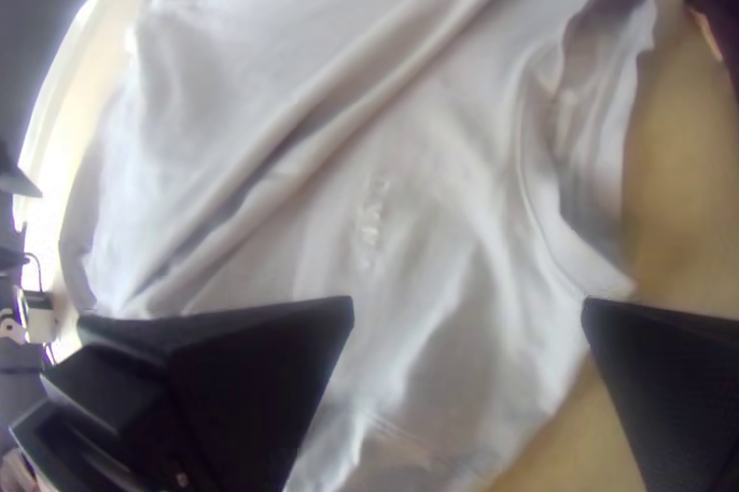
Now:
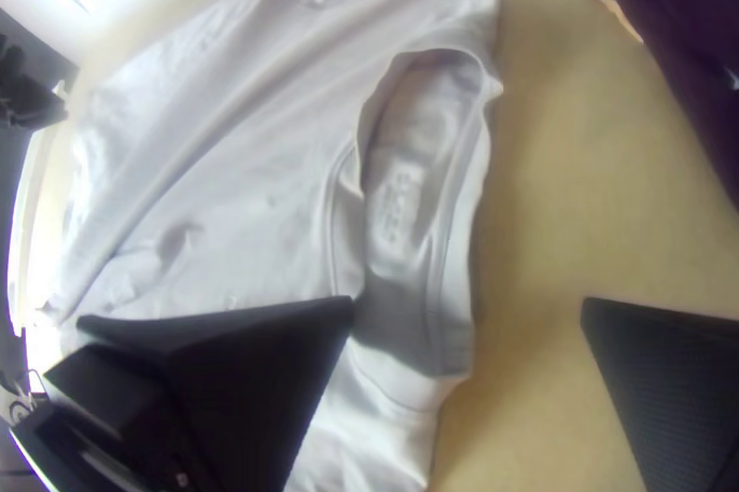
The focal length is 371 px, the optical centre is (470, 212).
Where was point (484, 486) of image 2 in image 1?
[510, 438]
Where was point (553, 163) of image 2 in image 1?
[631, 148]
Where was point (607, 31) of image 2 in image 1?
[692, 44]
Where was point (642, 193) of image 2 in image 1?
[700, 193]
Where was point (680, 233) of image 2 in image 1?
[724, 236]
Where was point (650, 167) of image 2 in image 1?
[710, 172]
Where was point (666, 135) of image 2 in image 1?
[727, 148]
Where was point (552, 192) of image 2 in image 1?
[626, 173]
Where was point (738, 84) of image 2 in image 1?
out of view
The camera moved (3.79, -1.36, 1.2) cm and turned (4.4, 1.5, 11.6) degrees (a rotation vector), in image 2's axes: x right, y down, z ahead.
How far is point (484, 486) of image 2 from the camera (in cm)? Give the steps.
Match in image 1: (510, 438)
Lens distortion: too large to triangulate
Estimated depth ≈ 16.4 cm
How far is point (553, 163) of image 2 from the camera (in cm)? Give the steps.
Match in image 1: (631, 148)
Lens distortion: too large to triangulate
Estimated depth ≈ 20.3 cm
